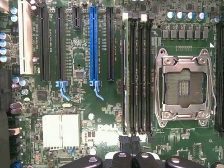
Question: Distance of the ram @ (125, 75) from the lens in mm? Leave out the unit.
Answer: 230

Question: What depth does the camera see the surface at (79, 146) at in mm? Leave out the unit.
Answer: 233

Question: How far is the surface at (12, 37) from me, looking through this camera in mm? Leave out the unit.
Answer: 229

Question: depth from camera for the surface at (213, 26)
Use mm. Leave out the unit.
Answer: 229

